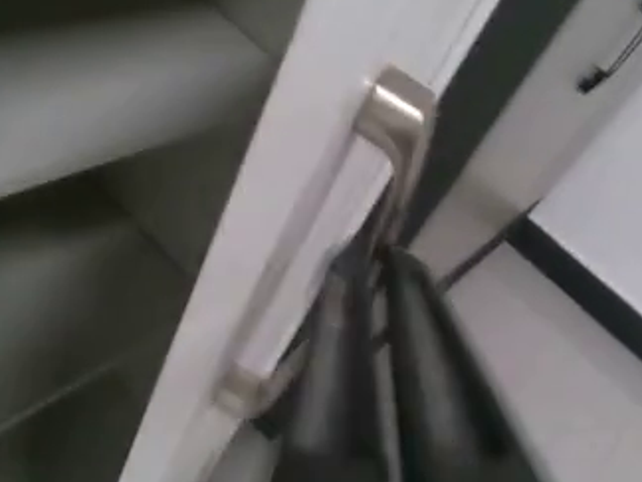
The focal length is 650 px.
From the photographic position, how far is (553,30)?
18.92 inches

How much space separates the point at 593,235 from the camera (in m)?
1.206

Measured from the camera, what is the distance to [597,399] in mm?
1173

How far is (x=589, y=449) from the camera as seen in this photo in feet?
3.638

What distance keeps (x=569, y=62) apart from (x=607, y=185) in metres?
0.645

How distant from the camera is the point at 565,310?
4.189ft

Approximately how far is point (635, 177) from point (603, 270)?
0.188m

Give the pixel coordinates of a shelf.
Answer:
(88, 96)

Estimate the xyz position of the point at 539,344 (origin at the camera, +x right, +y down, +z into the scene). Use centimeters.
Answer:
(41.3, 19.6, 120.8)

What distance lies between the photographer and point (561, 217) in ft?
4.051

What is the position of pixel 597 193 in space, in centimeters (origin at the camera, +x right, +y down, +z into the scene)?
(50.2, -8.6, 117.9)

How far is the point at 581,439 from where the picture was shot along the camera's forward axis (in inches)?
43.94

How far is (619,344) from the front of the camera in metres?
1.263
